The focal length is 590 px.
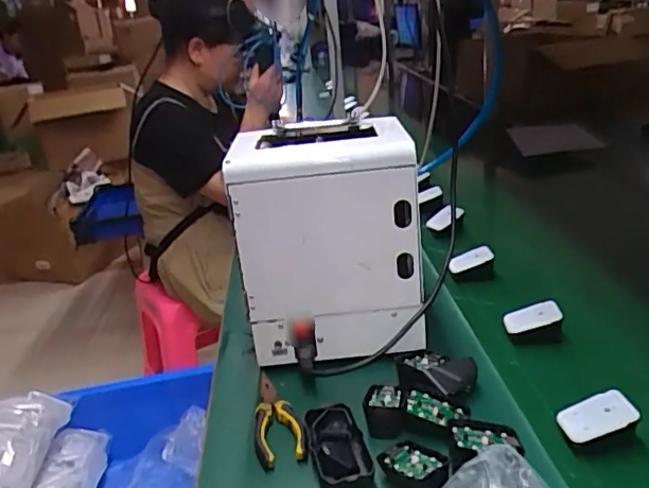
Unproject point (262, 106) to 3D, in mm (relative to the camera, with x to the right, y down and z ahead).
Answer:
(-138, -305, 1321)

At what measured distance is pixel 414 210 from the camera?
0.67 m

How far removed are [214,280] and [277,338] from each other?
30.25 inches

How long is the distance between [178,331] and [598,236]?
1.08m

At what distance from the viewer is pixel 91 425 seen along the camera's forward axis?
100.3cm

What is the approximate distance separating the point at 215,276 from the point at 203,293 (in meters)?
0.06

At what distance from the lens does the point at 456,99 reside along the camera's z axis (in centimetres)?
230.1

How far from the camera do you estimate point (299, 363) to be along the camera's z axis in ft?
2.41

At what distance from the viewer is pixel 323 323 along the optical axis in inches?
28.33

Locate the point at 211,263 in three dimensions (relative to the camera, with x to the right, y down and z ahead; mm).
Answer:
(-275, 48, 1450)

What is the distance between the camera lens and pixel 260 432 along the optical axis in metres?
0.62

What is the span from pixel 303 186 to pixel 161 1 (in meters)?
1.00

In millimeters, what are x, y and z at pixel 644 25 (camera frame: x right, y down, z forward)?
(1083, -738, 2014)

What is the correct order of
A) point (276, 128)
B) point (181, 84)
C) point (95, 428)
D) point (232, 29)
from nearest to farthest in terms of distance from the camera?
point (276, 128) < point (95, 428) < point (232, 29) < point (181, 84)

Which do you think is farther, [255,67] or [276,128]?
[255,67]

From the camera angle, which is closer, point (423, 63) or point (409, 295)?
point (409, 295)

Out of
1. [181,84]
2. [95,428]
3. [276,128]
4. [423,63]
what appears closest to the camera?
[276,128]

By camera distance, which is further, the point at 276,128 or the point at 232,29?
the point at 232,29

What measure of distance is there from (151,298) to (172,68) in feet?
1.95

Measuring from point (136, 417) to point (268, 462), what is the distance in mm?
489

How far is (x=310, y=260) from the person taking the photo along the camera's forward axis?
2.258 ft

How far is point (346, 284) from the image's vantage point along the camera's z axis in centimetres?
70.0

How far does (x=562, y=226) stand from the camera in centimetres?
147.5
